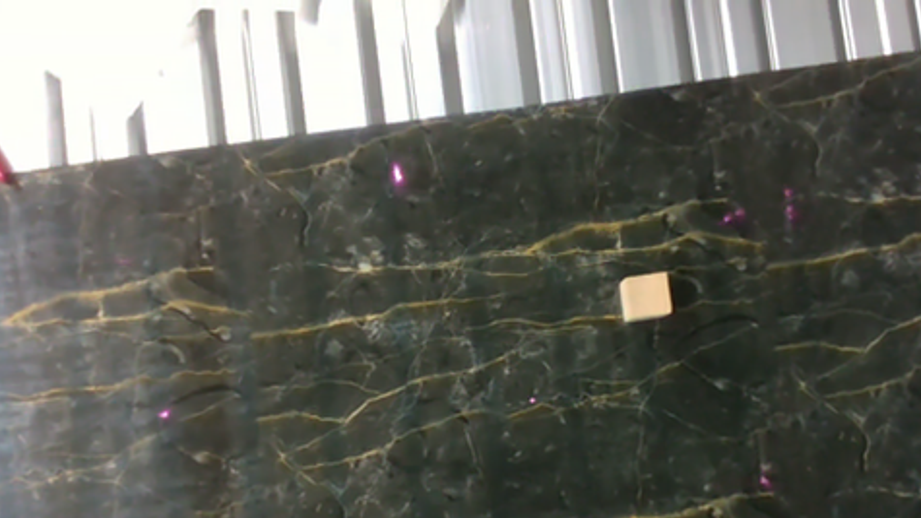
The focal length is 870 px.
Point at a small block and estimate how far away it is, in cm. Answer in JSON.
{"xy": [644, 290], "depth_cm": 42.0}
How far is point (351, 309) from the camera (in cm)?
43.1
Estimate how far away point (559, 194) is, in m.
0.437
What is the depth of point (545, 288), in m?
0.433
